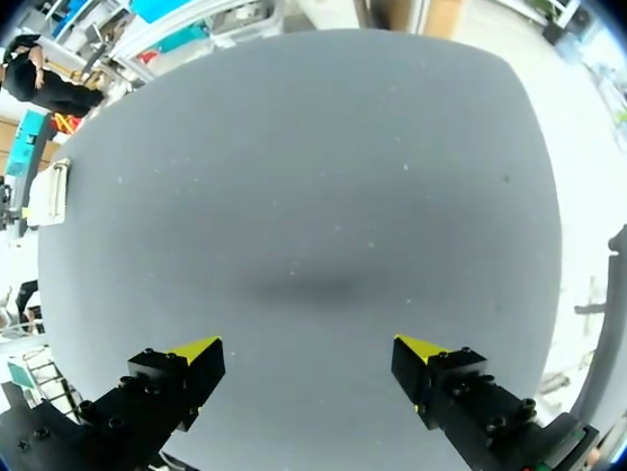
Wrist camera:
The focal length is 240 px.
What's the depth to the spot at pixel (199, 149)?
A: 5.7 inches B: 17.5 inches C: 10.0 inches D: 3.2 inches
C
What depth does the camera see the spot at pixel (385, 71) at?
A: 5.0 inches B: 16.0 inches C: 28.5 inches D: 8.9 inches
D
What distance separates the spot at pixel (376, 435) from the spot at pixel (403, 81)?
A: 16.0 inches B: 26.5 inches C: 9.7 inches D: 43.9 inches
A
How far is the spot at pixel (224, 318) away from the spot at pixel (405, 107)?
A: 11.8 inches B: 23.6 inches
A
Judging from the image, how far is the spot at pixel (199, 149) from the spot at pixel (385, 71)?
A: 2.5 inches B: 9.5 inches C: 4.9 inches
B
From the viewpoint of this shot, is the spot at pixel (224, 318) under 20 inches away?
A: Yes B: No
A
the depth at the spot at pixel (376, 435)?
A: 3.5 inches B: 0.7 inches C: 7.6 inches D: 1.6 inches
C
